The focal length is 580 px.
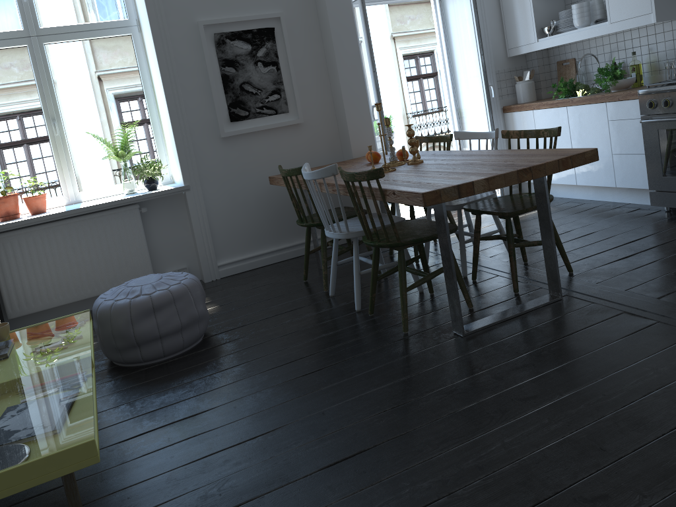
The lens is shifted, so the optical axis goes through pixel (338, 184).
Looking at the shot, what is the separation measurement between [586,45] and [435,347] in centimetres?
368

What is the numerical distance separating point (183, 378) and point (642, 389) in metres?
1.96

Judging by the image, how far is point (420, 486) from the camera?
5.57ft

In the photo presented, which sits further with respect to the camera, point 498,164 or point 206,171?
point 206,171

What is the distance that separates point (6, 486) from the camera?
4.66 feet

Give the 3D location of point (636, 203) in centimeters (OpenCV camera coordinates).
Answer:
(232, 15, 452)

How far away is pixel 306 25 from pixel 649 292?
126 inches

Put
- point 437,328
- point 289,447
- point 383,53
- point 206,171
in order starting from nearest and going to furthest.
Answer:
1. point 289,447
2. point 437,328
3. point 206,171
4. point 383,53

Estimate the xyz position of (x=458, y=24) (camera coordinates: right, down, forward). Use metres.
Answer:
(3.49, -4.63, 16.83)

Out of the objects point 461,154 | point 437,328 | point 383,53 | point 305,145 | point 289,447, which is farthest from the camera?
point 383,53

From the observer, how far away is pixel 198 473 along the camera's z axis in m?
1.97

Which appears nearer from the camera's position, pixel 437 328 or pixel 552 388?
pixel 552 388

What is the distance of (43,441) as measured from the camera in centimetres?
838

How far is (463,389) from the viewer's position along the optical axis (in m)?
2.20

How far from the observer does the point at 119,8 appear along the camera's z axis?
463 centimetres

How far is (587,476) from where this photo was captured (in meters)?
1.62

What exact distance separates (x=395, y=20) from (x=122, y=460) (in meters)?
13.5

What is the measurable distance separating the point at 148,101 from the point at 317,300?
230 cm

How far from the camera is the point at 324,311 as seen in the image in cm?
334

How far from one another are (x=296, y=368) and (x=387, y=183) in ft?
3.27

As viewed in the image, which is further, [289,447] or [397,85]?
[397,85]

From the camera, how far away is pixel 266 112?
15.2 feet

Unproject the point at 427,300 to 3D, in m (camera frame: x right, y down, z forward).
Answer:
(0.50, 0.65, 3.23)
